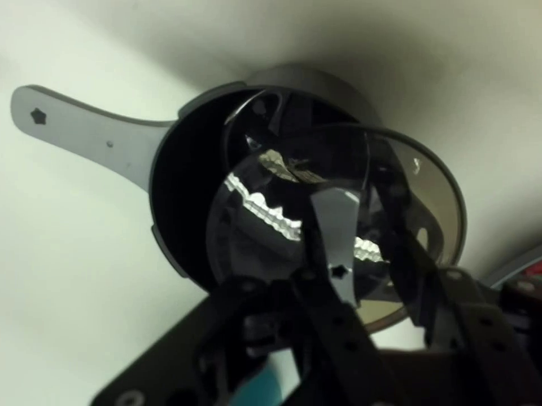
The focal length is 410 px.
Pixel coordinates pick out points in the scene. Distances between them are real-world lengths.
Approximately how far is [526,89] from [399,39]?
71 mm

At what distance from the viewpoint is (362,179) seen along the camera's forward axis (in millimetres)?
154

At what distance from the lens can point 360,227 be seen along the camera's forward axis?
0.161 meters

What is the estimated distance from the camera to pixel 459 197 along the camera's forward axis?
0.166 meters

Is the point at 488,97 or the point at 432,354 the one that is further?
the point at 488,97

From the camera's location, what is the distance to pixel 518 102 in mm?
215

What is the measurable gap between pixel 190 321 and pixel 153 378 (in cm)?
2.0

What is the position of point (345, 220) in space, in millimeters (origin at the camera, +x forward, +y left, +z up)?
(160, -29, -7)

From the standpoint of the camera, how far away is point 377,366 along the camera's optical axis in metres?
0.080

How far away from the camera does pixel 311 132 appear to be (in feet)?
0.487

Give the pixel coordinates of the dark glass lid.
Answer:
[259, 248]

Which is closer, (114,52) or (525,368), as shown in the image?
(525,368)

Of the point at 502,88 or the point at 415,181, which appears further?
the point at 502,88

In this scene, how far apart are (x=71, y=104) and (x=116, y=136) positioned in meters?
0.022

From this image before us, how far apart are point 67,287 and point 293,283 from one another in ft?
0.908

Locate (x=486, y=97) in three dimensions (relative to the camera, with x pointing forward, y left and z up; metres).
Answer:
(0.216, -0.114, 0.056)

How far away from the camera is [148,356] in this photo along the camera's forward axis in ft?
0.306

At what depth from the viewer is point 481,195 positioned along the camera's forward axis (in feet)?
0.790
